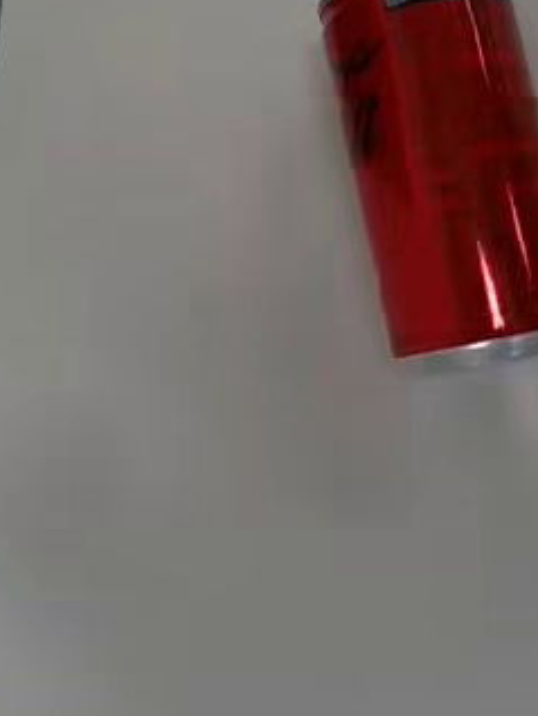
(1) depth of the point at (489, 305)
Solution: About 21 centimetres.
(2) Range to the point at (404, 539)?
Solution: About 27 centimetres.
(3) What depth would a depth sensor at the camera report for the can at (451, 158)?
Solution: About 21 centimetres.
